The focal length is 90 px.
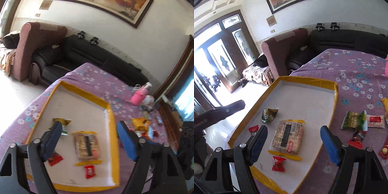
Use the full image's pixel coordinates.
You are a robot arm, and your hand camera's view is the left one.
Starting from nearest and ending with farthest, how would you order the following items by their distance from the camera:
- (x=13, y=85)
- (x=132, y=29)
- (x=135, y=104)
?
(x=135, y=104), (x=13, y=85), (x=132, y=29)

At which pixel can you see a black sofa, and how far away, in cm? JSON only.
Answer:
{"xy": [94, 57], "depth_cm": 147.4}

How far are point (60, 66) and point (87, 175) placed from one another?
133.4 centimetres

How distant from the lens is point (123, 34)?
4.629ft

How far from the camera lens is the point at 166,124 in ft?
3.437

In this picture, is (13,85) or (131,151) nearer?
(131,151)

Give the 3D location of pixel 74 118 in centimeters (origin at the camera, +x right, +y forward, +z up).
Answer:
(-7.3, 28.5, -7.1)

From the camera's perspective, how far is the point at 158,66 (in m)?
1.612

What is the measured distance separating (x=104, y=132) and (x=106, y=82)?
42.6 cm

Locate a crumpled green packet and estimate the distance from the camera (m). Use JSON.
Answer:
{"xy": [65, 124], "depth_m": 0.222}

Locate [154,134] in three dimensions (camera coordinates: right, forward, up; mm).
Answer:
(375, 475, -241)

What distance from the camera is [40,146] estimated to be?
62 mm

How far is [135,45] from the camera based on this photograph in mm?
1496

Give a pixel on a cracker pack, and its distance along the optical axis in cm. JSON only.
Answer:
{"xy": [86, 147], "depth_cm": 21.8}

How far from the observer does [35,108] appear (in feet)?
0.759

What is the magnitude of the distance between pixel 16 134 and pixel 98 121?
0.907ft

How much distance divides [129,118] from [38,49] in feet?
4.603

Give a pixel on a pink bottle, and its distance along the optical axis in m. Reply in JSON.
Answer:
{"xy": [140, 94], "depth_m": 0.583}

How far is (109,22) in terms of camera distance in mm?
1302

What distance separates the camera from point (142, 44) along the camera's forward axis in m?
1.451
